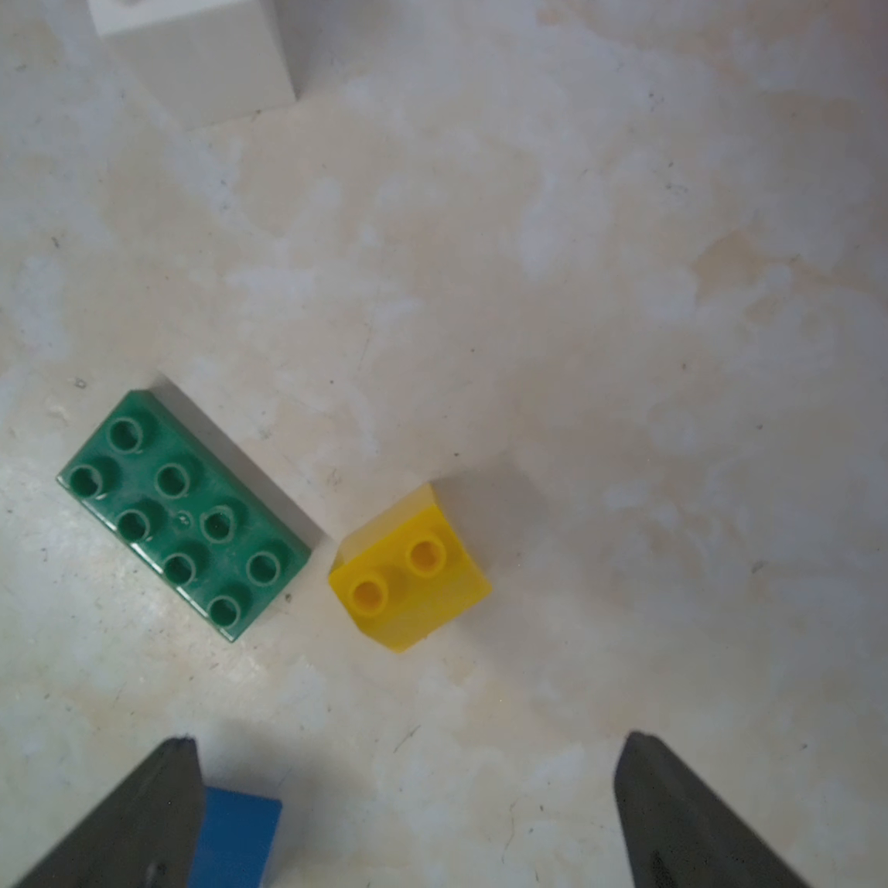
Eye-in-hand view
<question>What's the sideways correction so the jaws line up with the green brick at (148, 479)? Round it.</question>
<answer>Left by 0.07 m.</answer>
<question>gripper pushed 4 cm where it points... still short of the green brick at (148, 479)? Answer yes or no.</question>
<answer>Yes.</answer>
